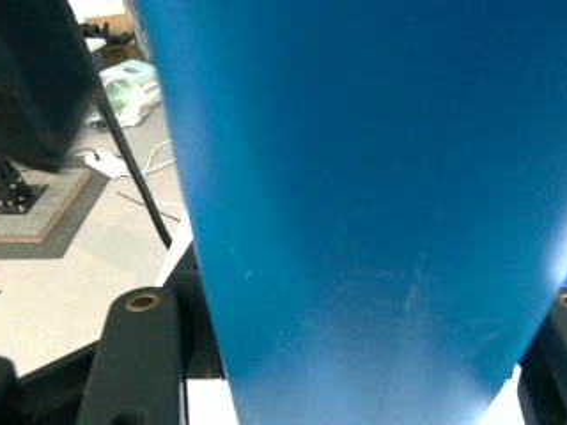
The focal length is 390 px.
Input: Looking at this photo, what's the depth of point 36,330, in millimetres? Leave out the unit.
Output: 1164
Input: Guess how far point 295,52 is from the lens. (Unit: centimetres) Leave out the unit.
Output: 3.4
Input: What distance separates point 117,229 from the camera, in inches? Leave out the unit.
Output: 58.1
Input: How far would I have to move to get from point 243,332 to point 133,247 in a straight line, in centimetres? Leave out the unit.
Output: 143.9
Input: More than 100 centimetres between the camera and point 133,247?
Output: yep
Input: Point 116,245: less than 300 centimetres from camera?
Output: yep
